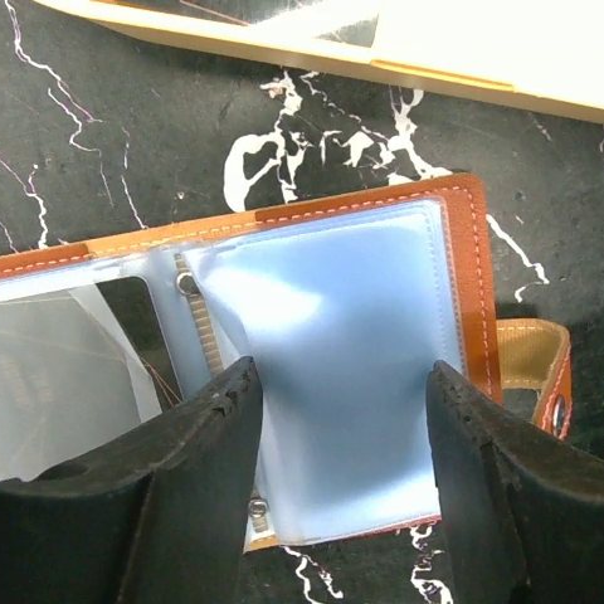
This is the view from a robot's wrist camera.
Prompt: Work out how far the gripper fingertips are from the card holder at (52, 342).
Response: 8.0 cm

